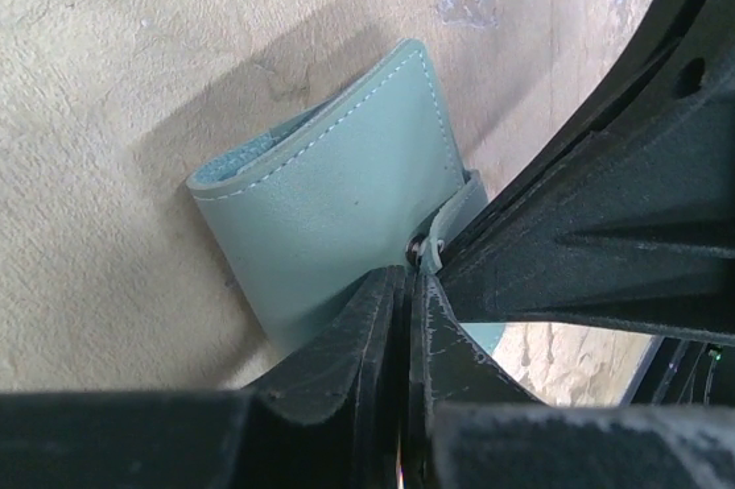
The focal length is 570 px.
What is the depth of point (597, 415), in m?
0.033
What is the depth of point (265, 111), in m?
0.140
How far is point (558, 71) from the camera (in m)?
0.237
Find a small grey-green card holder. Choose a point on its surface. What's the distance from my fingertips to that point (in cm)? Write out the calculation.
Where the fingertips would meet: pixel (406, 282), depth ≈ 14.8 cm
Small grey-green card holder: pixel (321, 198), depth ≈ 12.6 cm
Forward = object depth - fingertip depth = 12.6 - 14.8 = -2.2 cm
Right of the fingertips ≈ -1.8 cm
Down from the fingertips ≈ -2.2 cm
Straight-line distance = √(forward² + right² + down²) = √((-2.2)² + (-1.8)² + (-2.2)²) = 3.6 cm
